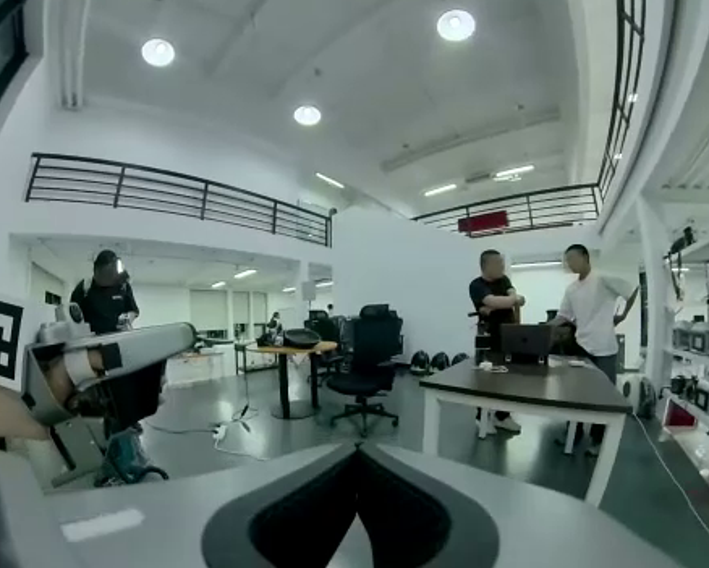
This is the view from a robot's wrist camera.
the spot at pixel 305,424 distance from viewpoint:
2.05 m
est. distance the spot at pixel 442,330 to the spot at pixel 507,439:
2.46 m
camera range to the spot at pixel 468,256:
3.97 m
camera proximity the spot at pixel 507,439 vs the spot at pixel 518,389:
The spot at pixel 518,389
